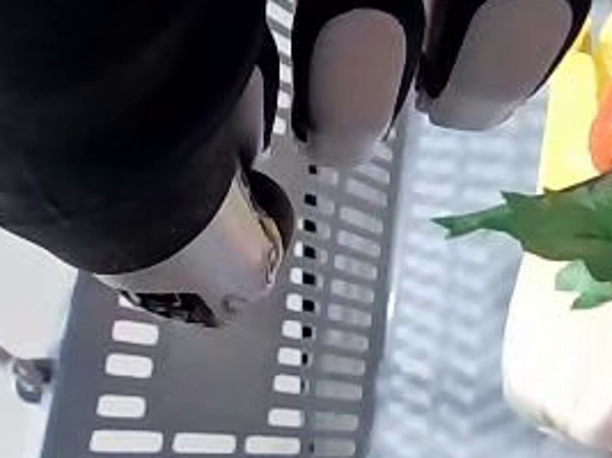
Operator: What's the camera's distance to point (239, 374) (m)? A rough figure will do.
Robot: 0.31 metres
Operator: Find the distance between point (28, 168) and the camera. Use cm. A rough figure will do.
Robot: 6 centimetres
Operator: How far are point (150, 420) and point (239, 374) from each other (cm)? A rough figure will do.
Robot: 5 centimetres
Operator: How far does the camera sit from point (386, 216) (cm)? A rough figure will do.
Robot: 35 centimetres
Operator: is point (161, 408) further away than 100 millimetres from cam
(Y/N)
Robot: Y
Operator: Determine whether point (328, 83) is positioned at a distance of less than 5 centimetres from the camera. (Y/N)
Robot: N
